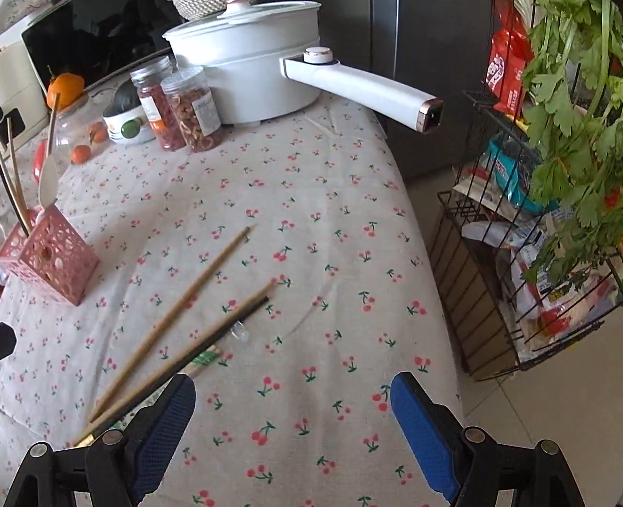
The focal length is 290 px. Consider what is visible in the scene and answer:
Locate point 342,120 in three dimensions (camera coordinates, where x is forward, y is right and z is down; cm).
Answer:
(40.2, 4.8, -20.0)

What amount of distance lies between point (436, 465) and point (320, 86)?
0.362 meters

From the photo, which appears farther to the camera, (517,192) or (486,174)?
(486,174)

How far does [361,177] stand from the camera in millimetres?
321

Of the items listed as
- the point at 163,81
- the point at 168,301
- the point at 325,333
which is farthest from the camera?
the point at 163,81

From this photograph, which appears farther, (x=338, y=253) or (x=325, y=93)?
(x=325, y=93)

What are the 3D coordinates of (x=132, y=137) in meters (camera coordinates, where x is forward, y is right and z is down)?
(0.355, -0.262, -0.187)

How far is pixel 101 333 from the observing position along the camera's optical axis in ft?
0.719

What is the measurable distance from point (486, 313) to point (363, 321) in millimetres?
258

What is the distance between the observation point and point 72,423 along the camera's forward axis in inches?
6.37

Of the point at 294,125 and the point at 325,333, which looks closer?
the point at 325,333

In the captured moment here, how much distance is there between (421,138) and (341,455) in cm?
68.4

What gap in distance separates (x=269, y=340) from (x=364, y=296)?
8.2 centimetres

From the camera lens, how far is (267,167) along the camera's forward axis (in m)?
0.341

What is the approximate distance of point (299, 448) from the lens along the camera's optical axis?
0.158 m

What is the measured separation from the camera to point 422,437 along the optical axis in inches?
2.96

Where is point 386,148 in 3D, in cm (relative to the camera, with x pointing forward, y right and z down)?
(36.7, 10.0, -14.3)

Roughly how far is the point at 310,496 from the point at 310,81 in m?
0.406

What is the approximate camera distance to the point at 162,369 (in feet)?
0.638

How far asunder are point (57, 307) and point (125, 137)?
26.4 cm

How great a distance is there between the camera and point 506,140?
10.47 inches

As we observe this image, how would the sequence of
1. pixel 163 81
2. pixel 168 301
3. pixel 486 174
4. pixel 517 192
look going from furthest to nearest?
1. pixel 486 174
2. pixel 163 81
3. pixel 517 192
4. pixel 168 301

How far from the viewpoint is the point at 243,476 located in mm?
146
